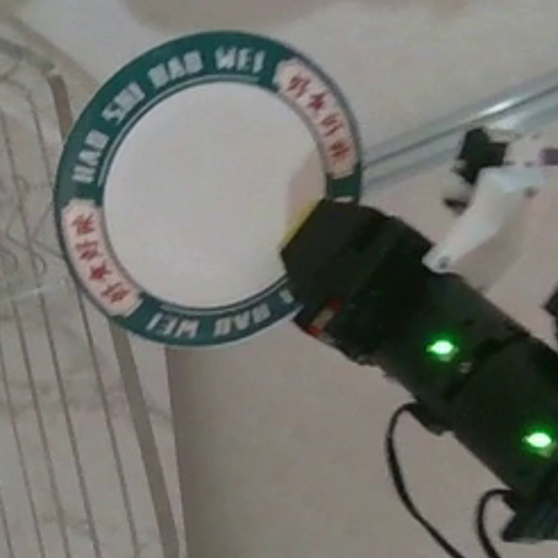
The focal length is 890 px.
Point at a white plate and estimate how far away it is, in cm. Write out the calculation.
Pixel: (218, 134)
Edge pixels: (122, 326), (283, 44)
Apparent span = √((283 − 122)² + (326 − 44)²) = 325 px
Physical span ≈ 18.0 cm
Depth = focal length × physical span ÷ apparent span = 890 × 18.0 ÷ 325 = 49.3 cm
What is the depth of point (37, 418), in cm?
72.1
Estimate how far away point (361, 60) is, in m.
0.795
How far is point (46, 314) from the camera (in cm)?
77.7
